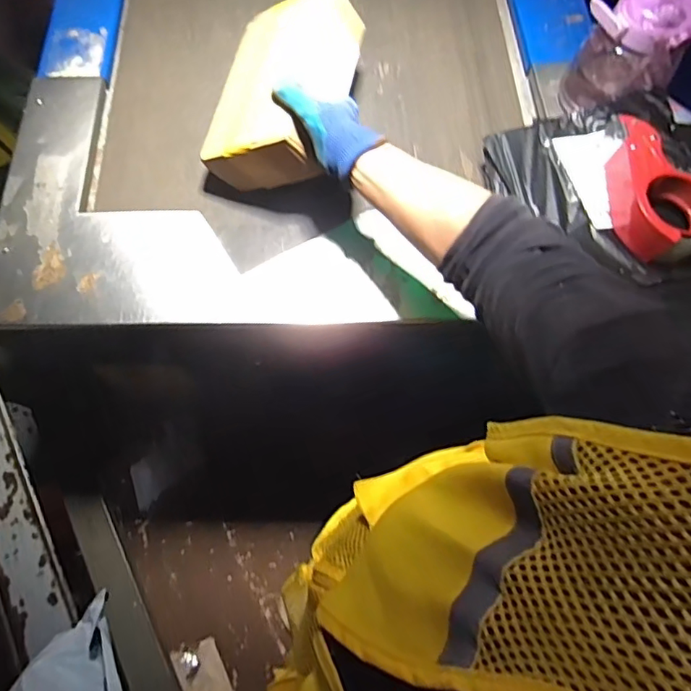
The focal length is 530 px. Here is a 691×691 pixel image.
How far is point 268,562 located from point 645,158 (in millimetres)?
1178

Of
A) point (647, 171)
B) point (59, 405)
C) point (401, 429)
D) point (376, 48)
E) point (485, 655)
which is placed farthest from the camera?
point (401, 429)

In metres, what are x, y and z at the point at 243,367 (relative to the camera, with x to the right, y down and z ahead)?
(-0.294, 0.044, 1.467)

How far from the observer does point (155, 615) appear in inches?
50.65

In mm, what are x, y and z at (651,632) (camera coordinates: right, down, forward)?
(103, 95, 218)

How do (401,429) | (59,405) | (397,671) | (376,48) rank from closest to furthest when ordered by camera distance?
1. (397,671)
2. (376,48)
3. (59,405)
4. (401,429)

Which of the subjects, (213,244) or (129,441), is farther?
(129,441)

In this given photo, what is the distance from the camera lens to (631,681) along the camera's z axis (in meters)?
0.214

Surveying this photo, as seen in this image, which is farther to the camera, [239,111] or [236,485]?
[236,485]

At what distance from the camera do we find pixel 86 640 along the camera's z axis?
518 millimetres

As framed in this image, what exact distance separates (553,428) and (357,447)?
49.83 inches

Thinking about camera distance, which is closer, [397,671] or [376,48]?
[397,671]

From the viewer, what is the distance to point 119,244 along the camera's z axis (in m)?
0.626

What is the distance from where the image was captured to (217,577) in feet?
4.356

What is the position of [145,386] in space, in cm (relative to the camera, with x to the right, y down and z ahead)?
(-52.0, 9.3, 133.7)

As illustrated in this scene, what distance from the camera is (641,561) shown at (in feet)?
0.745

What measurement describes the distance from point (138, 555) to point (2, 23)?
155.6 centimetres

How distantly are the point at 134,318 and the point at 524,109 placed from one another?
618 millimetres

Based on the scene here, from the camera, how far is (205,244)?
2.085 ft

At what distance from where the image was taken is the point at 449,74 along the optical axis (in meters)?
0.760

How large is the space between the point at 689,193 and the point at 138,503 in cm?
128.1

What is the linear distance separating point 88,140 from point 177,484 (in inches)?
36.93

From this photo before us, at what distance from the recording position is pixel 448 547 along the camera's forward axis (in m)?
0.308
